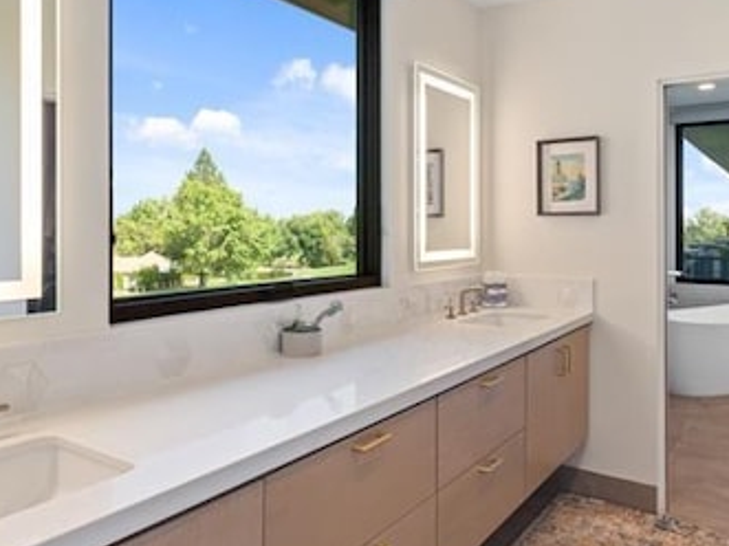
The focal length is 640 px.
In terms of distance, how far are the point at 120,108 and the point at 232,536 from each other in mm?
1189

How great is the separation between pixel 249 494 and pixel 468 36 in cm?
265

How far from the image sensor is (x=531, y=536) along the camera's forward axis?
272 centimetres

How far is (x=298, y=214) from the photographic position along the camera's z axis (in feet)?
8.02

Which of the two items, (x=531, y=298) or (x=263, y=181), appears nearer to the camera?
(x=263, y=181)

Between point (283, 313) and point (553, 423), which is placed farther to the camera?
point (553, 423)

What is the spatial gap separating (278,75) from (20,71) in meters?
1.03

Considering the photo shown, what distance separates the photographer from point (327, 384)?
178 cm

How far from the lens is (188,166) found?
6.60 feet

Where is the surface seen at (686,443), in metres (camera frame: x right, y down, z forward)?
(1.89, 0.99, 3.73)

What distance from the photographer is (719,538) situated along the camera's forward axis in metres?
2.63

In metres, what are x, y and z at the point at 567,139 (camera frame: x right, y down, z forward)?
(0.99, -0.65, 3.04)

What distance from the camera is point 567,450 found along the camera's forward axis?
2841 mm

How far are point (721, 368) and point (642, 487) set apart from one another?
215 centimetres

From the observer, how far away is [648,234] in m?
2.87

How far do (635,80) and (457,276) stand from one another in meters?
1.24

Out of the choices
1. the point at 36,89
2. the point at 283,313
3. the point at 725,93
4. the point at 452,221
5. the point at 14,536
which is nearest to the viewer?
the point at 14,536

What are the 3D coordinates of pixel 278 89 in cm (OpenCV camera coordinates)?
(-31, -68, 235)

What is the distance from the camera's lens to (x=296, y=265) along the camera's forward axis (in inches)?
96.0

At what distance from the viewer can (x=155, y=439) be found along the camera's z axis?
1347 millimetres

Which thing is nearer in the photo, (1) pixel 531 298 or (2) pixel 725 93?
(1) pixel 531 298

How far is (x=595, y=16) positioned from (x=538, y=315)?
4.79ft

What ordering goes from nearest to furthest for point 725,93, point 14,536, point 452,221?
point 14,536, point 452,221, point 725,93
